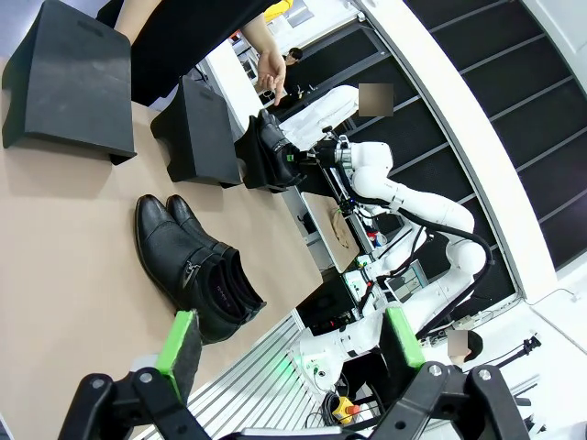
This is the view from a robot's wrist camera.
The camera sees point (575, 279) at a depth of 3.32 m.
From where the picture was taken, point (120, 98) is about 0.47 m away.
The distance from the camera to point (540, 119) exceeds that to point (550, 391) by 1.48 m.
Of point (540, 362) and point (470, 111), the shallower in depth is point (540, 362).
